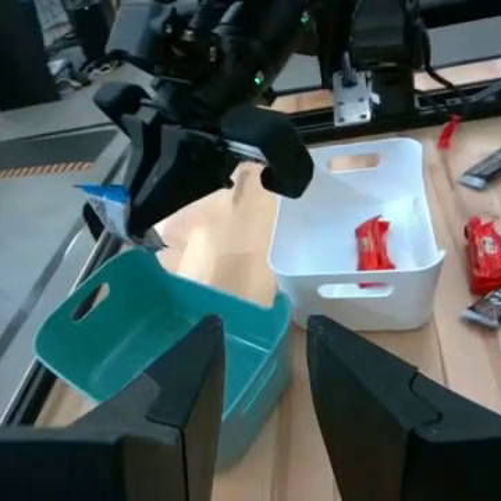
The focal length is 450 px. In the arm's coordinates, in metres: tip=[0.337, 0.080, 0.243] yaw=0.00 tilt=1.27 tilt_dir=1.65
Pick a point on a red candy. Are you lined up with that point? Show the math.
Red candy: pixel (491, 272)
Going straight down, the gripper lands: below the image
Error right in the image ≈ 0.168 m
Error up in the image ≈ 0.222 m
Image right, in the arm's axes = (cos(yaw), sin(yaw)) = (cos(0.00), sin(0.00)) = (1.000, 0.000)
Image up, in the arm's axes = (-sin(yaw), cos(yaw)) = (0.000, 1.000)
Move = error right × image right + error up × image up = 0.168 × (1.000, 0.000) + 0.222 × (0.000, 1.000) = (0.168, 0.222) m
New position = tip + move = (0.337, 0.080) + (0.168, 0.222) = (0.505, 0.302) m
Length of the move = √(0.168² + 0.222²) = 0.278 m
Lined up (within 0.02 m)? 0.278 ≥ 0.02, so no
